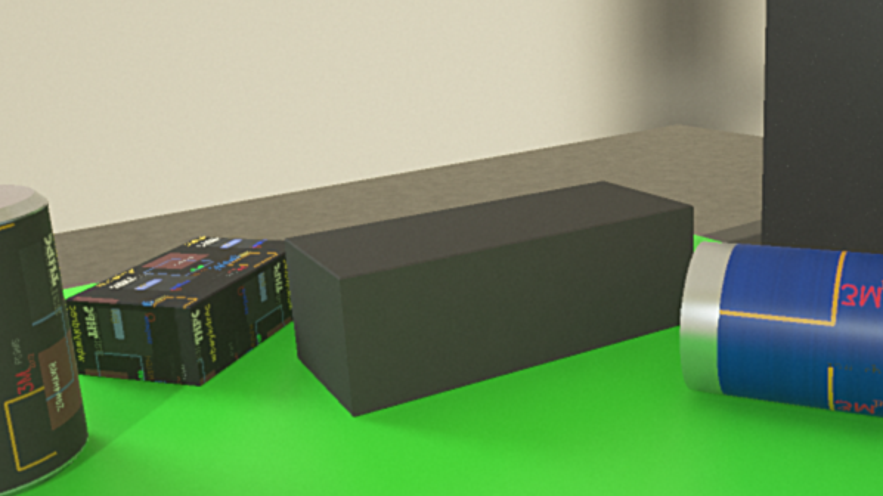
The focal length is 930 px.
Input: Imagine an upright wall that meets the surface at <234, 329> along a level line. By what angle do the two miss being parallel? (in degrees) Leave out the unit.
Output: 0
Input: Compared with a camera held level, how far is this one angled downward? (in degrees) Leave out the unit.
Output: 16
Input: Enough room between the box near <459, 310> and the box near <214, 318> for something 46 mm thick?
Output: no
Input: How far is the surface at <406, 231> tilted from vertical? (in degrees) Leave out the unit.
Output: 90
